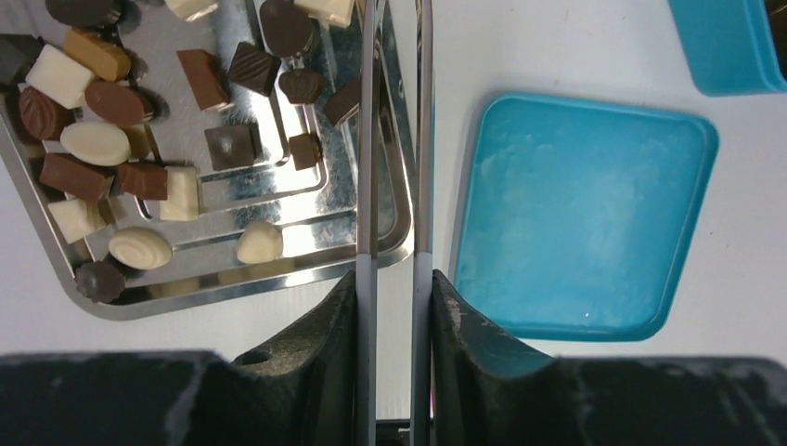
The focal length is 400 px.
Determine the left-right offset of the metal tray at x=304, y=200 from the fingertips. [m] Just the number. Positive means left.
0.07
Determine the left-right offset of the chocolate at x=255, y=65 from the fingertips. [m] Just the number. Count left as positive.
0.09
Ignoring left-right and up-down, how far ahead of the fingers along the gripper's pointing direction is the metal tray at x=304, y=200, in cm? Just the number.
12
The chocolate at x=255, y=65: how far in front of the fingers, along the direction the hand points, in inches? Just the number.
6
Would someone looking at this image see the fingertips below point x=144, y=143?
yes
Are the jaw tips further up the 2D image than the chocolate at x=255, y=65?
no
